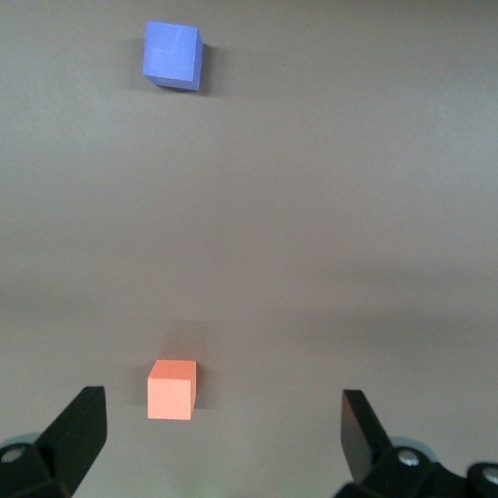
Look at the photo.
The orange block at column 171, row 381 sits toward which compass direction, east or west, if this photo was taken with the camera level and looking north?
west
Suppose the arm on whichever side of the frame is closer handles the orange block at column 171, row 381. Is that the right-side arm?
no
